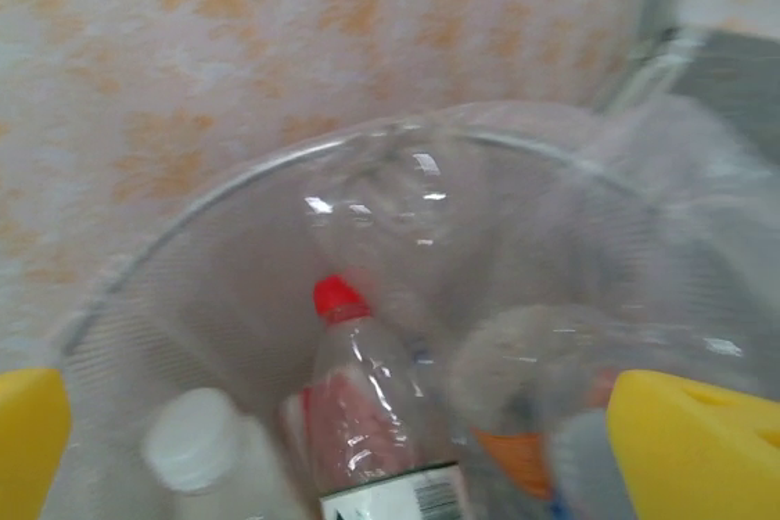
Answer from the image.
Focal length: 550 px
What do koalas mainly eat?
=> Eucalyptus leaves
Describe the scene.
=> A round mesh bin holds several plastic bottles and other clear plastic items. Behind it is a pale surface with an orange floral pattern. Yellow gripper fingers show at the left and right edges.
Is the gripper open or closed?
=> The gripper is open, with its yellow fingers spread wide apart.
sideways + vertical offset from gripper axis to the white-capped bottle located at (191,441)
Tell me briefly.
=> The offset is 6.0cm left and 12.0cm down.
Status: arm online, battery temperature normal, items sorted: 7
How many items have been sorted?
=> 7 items
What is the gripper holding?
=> The gripper isn't holding anything.
